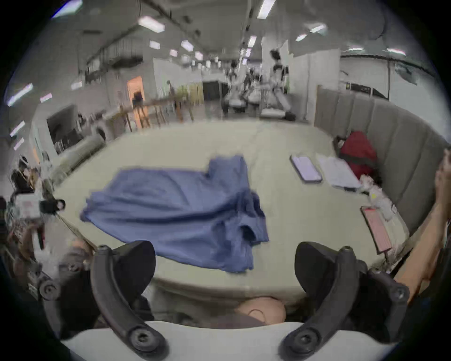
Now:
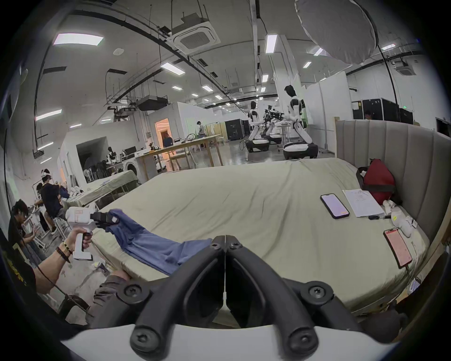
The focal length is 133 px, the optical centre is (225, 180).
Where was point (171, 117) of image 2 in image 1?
[144, 74]
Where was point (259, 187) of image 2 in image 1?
[224, 143]
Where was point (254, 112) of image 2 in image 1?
[234, 73]
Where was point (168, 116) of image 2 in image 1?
[142, 74]
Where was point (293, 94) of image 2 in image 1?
[278, 58]
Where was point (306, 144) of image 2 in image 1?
[284, 111]
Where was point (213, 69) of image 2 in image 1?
[197, 26]
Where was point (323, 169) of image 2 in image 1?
[297, 133]
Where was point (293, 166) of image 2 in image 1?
[265, 125]
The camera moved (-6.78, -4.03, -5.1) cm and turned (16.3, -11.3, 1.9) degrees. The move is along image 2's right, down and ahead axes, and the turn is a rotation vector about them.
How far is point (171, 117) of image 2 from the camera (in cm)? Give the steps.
Match in image 1: (144, 74)
Lens distortion: too large to triangulate
Depth ≈ 665.8 cm
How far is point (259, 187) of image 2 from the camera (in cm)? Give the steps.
Match in image 1: (224, 143)
Lens distortion: small
With the camera's turn undone = (224, 143) rotated by (-16.3, 11.3, -1.9) degrees = (250, 181)
Disparity in x = 250 - 259 = -9 px, too small to triangulate
Depth ≈ 72.4 cm
